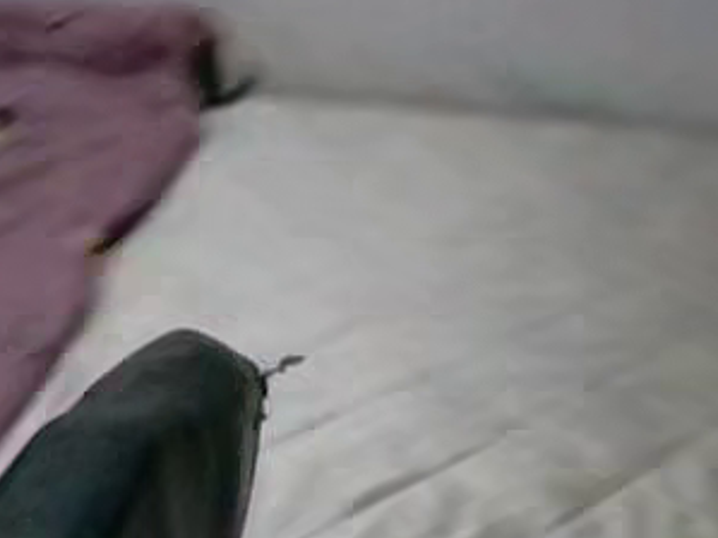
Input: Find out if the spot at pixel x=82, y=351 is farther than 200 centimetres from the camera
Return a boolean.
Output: false
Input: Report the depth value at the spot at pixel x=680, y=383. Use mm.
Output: That's 802 millimetres.
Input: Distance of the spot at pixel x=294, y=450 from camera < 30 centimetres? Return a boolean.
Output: false
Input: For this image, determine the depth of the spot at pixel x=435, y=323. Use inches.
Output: The depth is 34.8 inches.
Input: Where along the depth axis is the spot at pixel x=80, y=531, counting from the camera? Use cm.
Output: Approximately 6.6 centimetres.
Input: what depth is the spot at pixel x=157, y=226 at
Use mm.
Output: Maybe 1045 millimetres.
